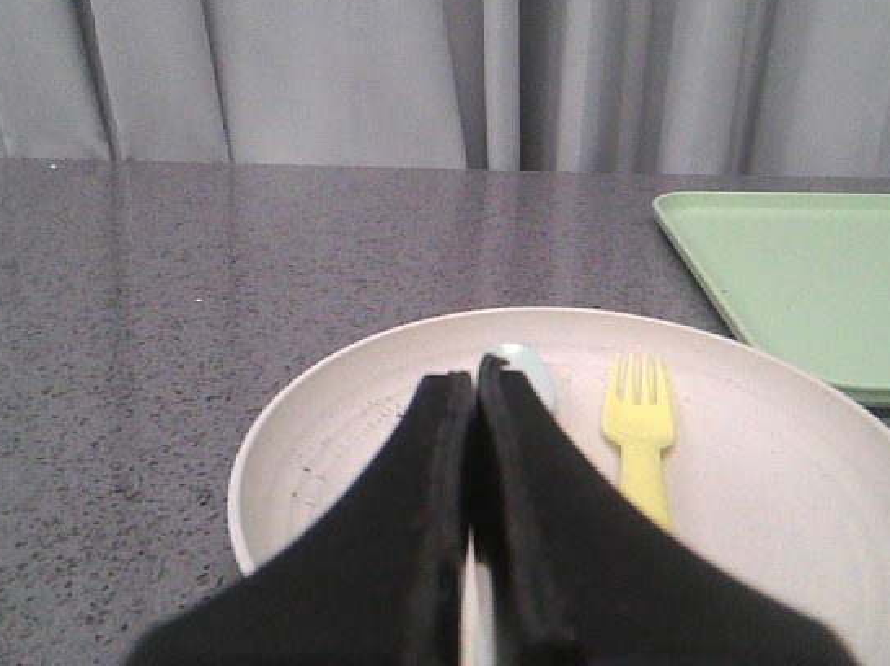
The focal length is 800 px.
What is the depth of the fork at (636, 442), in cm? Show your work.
True span ≈ 2.3 cm
Edge pixels: (608, 442), (674, 442)
Span in the image = 674 - 608 = 66 px
Depth = focal length * true span / span in the image = 800 * 2.3 / 66 = 27.9 cm
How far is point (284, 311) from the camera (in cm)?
39.2
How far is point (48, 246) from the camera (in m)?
0.47
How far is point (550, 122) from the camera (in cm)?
66.6
